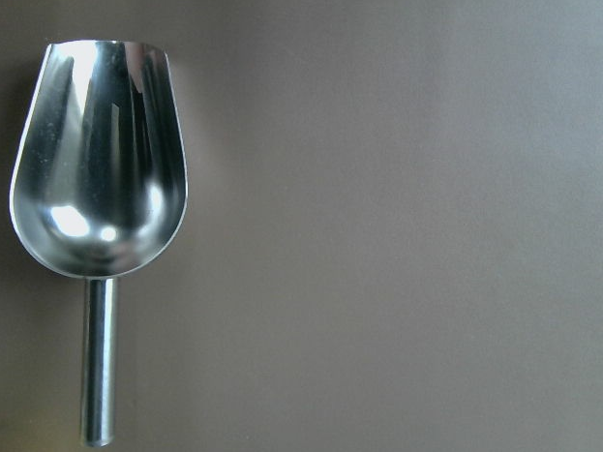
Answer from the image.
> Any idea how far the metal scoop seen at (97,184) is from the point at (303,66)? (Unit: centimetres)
Straight line: 15.1cm.
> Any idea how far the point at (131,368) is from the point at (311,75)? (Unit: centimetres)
Straight line: 23.2cm.
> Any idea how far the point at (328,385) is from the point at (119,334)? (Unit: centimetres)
Straight line: 14.9cm.
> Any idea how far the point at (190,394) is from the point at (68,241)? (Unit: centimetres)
Straight line: 13.3cm.
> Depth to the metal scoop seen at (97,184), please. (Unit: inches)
Roughly 10.8in.
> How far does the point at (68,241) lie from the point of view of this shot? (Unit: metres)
Somewhere near 0.264m.
